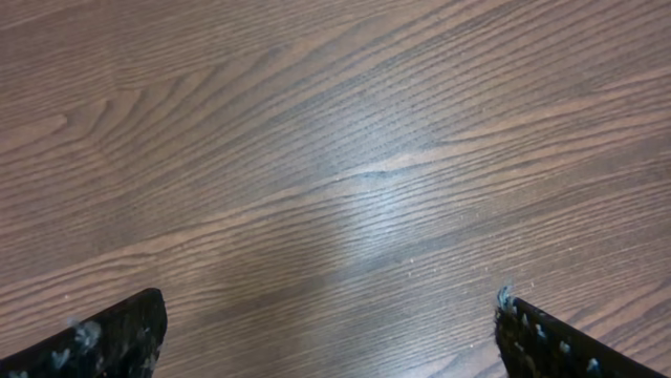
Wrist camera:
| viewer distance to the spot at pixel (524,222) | 11in |
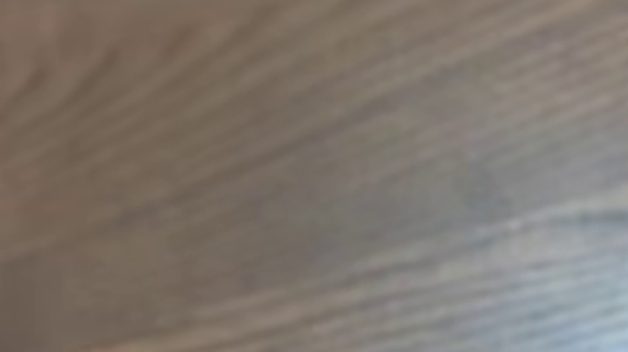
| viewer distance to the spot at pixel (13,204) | 13in |
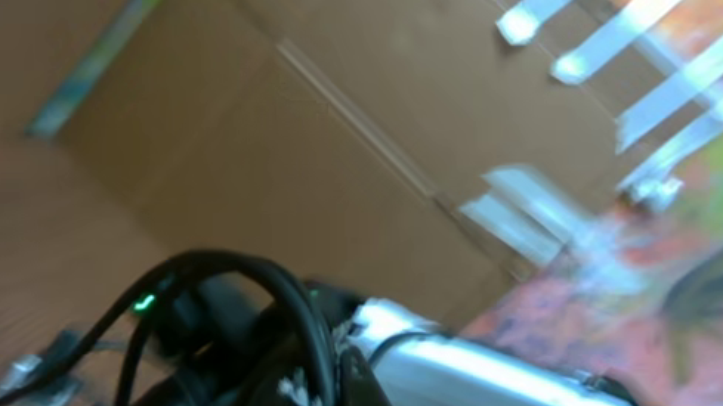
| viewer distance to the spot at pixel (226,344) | 13in |
